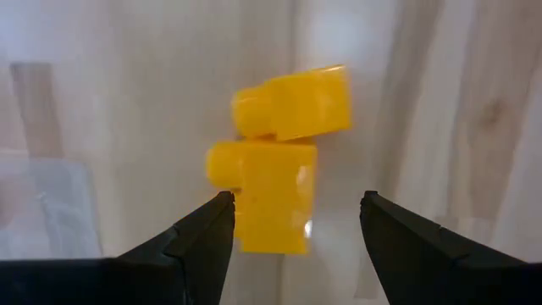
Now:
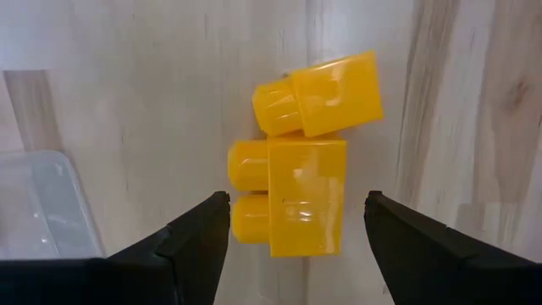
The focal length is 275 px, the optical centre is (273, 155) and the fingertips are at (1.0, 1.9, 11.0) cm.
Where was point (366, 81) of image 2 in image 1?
[337, 92]
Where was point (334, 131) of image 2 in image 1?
[305, 137]
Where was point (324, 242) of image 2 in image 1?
[297, 242]
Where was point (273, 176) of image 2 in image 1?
[247, 176]
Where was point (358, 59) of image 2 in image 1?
[330, 71]
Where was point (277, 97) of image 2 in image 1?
[254, 102]
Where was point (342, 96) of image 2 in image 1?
[314, 104]
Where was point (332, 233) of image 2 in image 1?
[303, 233]
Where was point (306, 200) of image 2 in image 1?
[279, 201]
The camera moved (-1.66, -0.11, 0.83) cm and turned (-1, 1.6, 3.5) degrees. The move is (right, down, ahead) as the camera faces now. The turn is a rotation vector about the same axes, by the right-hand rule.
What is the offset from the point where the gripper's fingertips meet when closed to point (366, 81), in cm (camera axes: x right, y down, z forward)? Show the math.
Match in image 1: (337, 92)
Lens distortion: small
Corrected for the turn = (337, 92) rotated by (1, -1.6, -3.5) degrees = (325, 84)
Disparity in x = 325 - 366 = -41 px
Pixels from centre = 325 - 273 = 52 px
Depth = (focal length × move right - pixels from centre × move ahead) / disparity = (275 × (-1.66) - 52 × 0.83) / (-41) = (-456.5 - 43.16) / (-41) = -499.66 / (-41) = 12.2 cm
Right of the camera = (x - centre x) × depth / focal length = (366 - 273) × 12.2 / 275 = 4.1 cm
Down from the camera = (y - centre y) × depth / focal length = (81 - 155) × 12.2 / 275 = -3.3 cm
Offset = (right, down, depth) - fingertips = (4.1, -3.3, 12.2) - (1.0, 1.9, 11.0) = (3.1, -5.2, 1.2) cm
Between the fingers? no
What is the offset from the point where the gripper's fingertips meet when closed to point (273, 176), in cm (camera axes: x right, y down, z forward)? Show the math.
Match in image 1: (247, 176)
Lens distortion: small
Corrected for the turn = (247, 176) rotated by (1, -1.6, -3.5) degrees = (240, 173)
Disparity in x = 240 - 273 = -33 px
Pixels from centre = 240 - 273 = -33 px
Depth = (focal length × move right - pixels from centre × move ahead) / disparity = (275 × (-1.66) - (-33) × 0.83) / (-33) = (-456.5 - (-27.39)) / (-33) = -429.11 / (-33) = 13.0 cm
Right of the camera = (x - centre x) × depth / focal length = (273 - 273) × 13.0 / 275 = 0.0 cm
Down from the camera = (y - centre y) × depth / focal length = (176 - 155) × 13.0 / 275 = 1.0 cm
Offset = (right, down, depth) - fingertips = (0.0, 1.0, 13.0) - (1.0, 1.9, 11.0) = (-1.0, -0.9, 2.0) cm
Between the fingers? no
